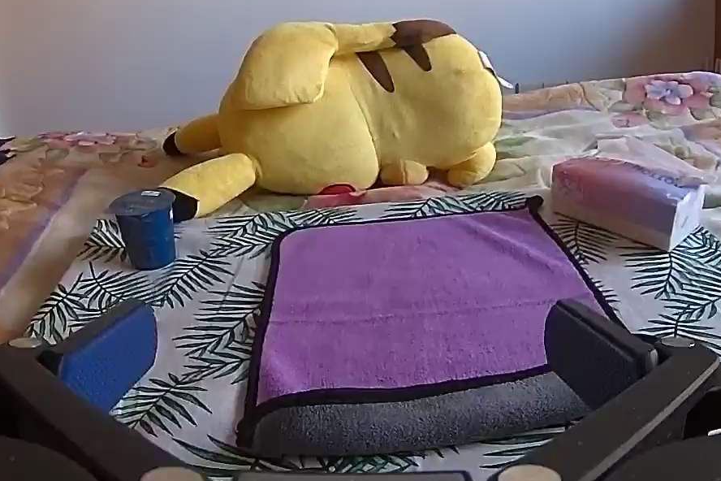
Question: After rotating the image 180 degrees, would the grey underside be shown higher than the blue cup?
Answer: yes

Question: Approaching the grey underside to sweep it over to the blue cup: come at it from the left or right, in camera terms?
Answer: right

Question: Compared with the grey underside, which side edge of the frame is the tissue pack closer to, right or left?
Answer: right

Question: In Hebrew reading order, which of the yellow plush toy or the blue cup would be read last?
Answer: the blue cup

Question: Suppose the yellow plush toy is dragged straight away from the tissue pack. Which way does it move in the camera's view, left or right?
Answer: left

Question: In a camera coordinate system whose z axis points into the scene, would the grey underside sit at a lower z than the yellow plush toy?
Answer: yes

